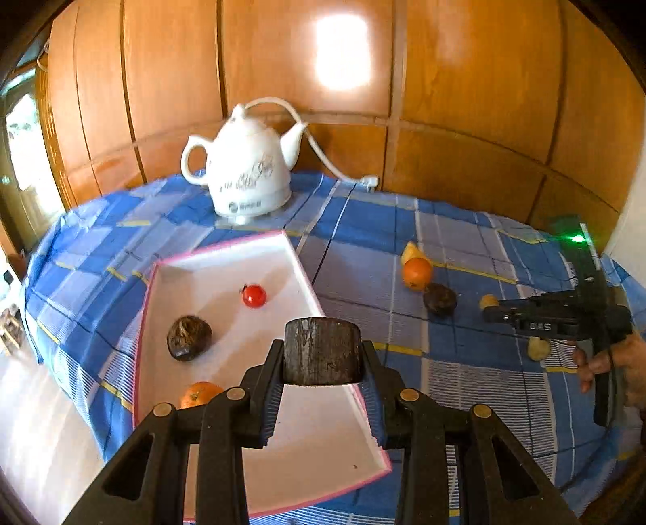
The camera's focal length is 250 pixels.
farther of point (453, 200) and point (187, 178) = point (453, 200)
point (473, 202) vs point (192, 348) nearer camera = point (192, 348)
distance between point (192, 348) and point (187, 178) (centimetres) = 34
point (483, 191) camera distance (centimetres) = 45
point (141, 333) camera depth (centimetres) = 20
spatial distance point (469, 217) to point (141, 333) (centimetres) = 57
